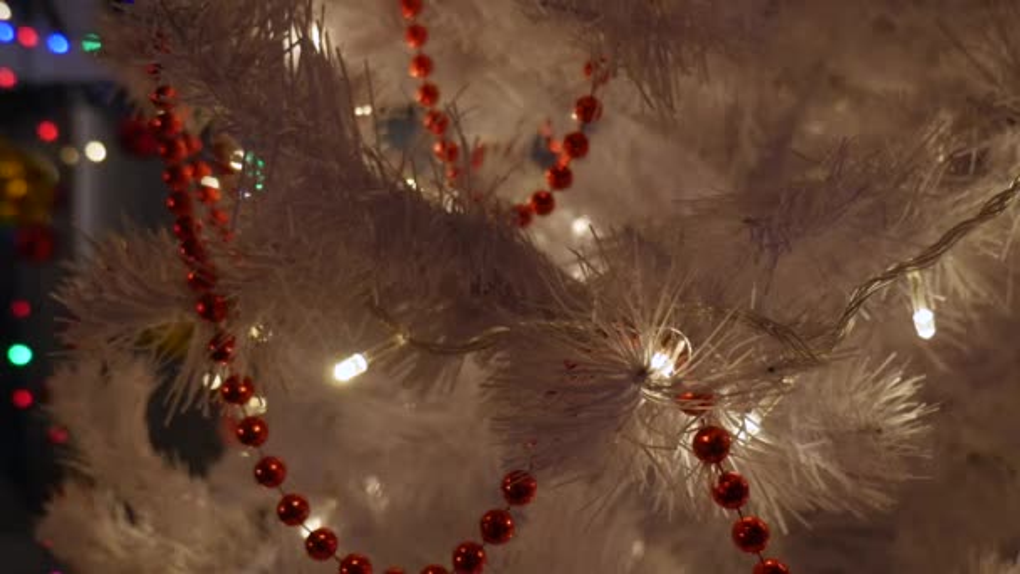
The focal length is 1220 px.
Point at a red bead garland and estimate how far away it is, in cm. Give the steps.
Pixel: (564, 158)
Edge pixels: (527, 225), (603, 79)
Span in the image = √((603 - 527)² + (225 - 79)²) = 165 px
Actual span ≈ 5.0 cm
Depth = focal length × actual span / span in the image = 1220 × 5.0 / 165 = 37.0 cm
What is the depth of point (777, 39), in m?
0.35
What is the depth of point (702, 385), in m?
0.27
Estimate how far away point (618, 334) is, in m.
0.27
